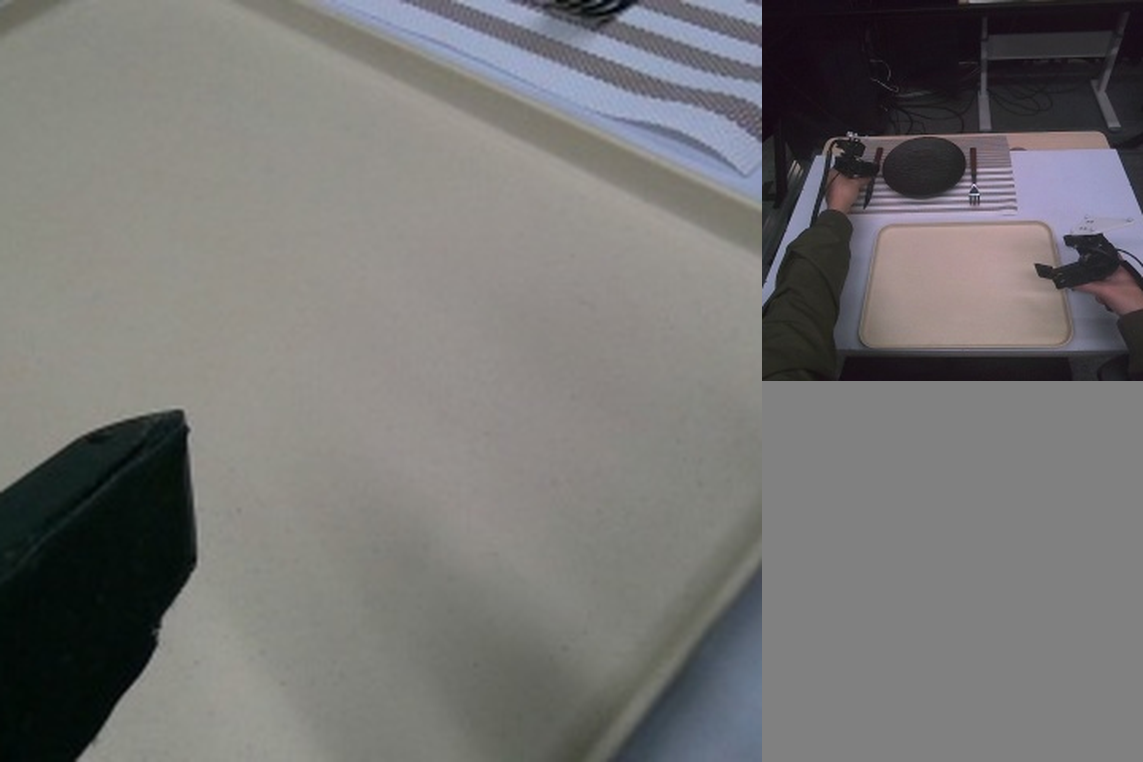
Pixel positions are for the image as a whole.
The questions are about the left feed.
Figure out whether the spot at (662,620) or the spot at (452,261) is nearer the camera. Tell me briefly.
Pretty sure it's the spot at (662,620).
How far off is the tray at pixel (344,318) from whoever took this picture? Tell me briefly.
That's 19.4 centimeters.
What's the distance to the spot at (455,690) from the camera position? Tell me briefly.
The depth is 13.5 centimeters.
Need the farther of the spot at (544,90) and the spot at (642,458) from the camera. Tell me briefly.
Probably the spot at (544,90).
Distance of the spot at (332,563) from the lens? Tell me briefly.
Maybe 15.7 centimeters.
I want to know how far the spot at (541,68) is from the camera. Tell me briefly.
It's roughly 24.0 centimeters from the lens.
